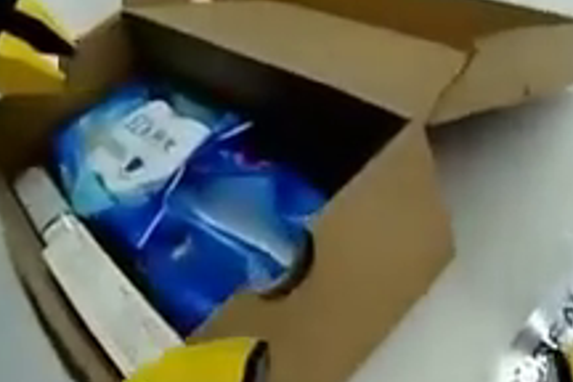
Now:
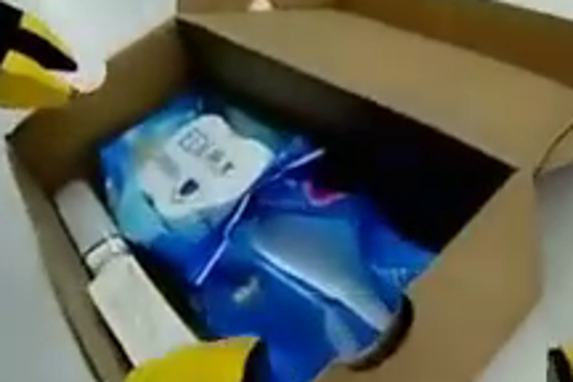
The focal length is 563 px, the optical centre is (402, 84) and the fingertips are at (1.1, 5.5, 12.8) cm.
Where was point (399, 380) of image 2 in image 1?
[314, 317]
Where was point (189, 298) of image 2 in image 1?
[134, 260]
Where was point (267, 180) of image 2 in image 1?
[202, 151]
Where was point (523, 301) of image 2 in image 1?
[437, 254]
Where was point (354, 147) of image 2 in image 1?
[278, 116]
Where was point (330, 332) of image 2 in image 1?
[251, 275]
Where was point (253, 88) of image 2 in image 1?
[193, 73]
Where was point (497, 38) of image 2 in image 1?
[417, 18]
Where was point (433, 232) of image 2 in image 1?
[337, 180]
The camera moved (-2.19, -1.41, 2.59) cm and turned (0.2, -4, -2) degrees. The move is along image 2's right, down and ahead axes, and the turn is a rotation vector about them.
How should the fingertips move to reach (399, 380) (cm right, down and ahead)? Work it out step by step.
Same point in image 1: (314, 317)
Lens distortion: too large to triangulate
Estimated depth: about 16.5 cm
Right of the camera: about -0.1 cm
Down from the camera: about 9.6 cm
From the fingertips = (right, down, depth) - fingertips = (-0.1, 9.6, 16.5) - (1.1, 5.5, 12.8) = (-1.2, 4.1, 3.7) cm
Between the fingers? no
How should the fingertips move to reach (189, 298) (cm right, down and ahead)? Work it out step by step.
Same point in image 1: (134, 260)
Lens distortion: large, but it mostly cancels out here
Without the rotation = (134, 260) rotated by (-0.2, 4, 2) degrees = (175, 248)
Shift in y = 248 - 298 = -50 px
Pixels from centre = 248 - 84 = 164 px
Depth = (focal length * move down - pixels from centre * move ahead) / shift = (563 * (-1.41) - 164 * 2.59) / (-50) = (-793.83 - 424.76) / (-50) = -1218.59 / (-50) = 24.4 cm
Right of the camera: about -10.3 cm
Down from the camera: about 10.3 cm
From the fingertips = (right, down, depth) - fingertips = (-10.3, 10.3, 24.4) - (1.1, 5.5, 12.8) = (-11.4, 4.8, 11.6) cm
Between the fingers? no
